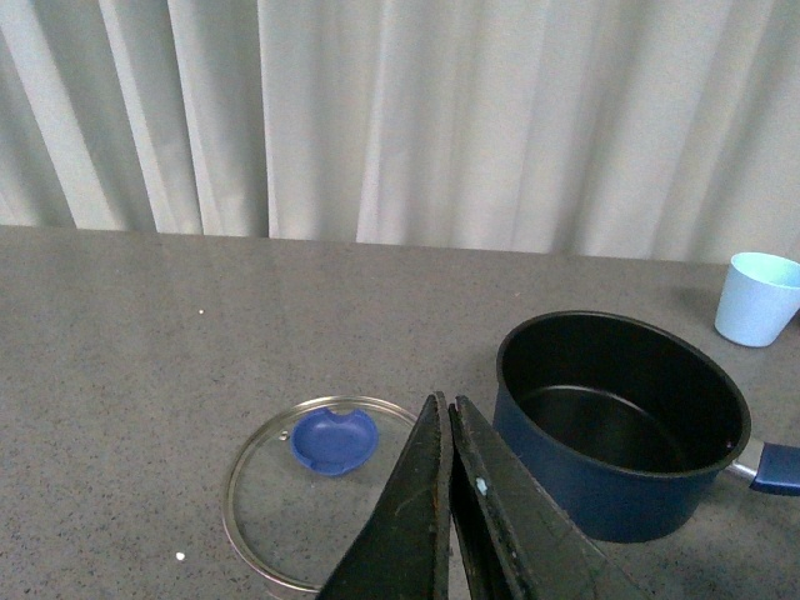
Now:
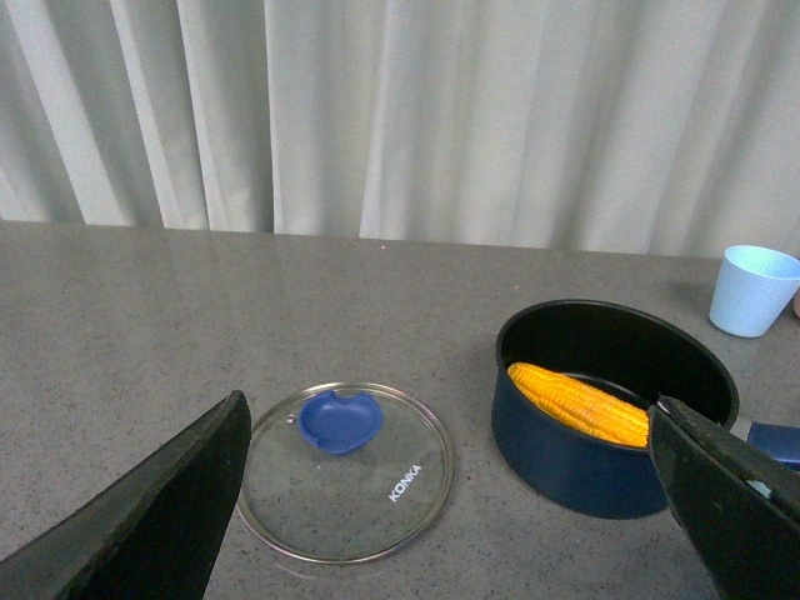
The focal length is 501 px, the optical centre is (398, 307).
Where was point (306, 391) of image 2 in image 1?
[301, 406]
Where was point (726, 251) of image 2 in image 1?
[733, 258]
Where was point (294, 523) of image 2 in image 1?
[286, 547]
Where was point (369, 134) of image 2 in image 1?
[366, 137]
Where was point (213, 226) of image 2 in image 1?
[206, 231]
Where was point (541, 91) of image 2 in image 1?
[542, 93]
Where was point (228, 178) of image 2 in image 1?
[221, 182]
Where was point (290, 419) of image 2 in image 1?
[283, 436]
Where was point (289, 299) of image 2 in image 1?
[284, 307]
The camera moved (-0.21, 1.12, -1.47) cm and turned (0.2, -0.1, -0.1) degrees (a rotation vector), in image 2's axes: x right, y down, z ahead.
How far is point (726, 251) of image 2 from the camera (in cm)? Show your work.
In image 1: (733, 258)
Lens distortion: small
Corrected for the turn = (733, 258) rotated by (-0.2, 0.1, 0.1) degrees = (734, 260)
Shift in y = 260 − 251 = 9 px, too small to triangulate
Depth ≈ 54.5 cm
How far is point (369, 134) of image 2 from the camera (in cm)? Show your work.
In image 1: (366, 137)
Lens distortion: small
Corrected for the turn = (366, 137) rotated by (-0.2, 0.1, 0.1) degrees = (367, 139)
Shift in y = 139 − 134 = 5 px, too small to triangulate
Depth ≈ 65.3 cm
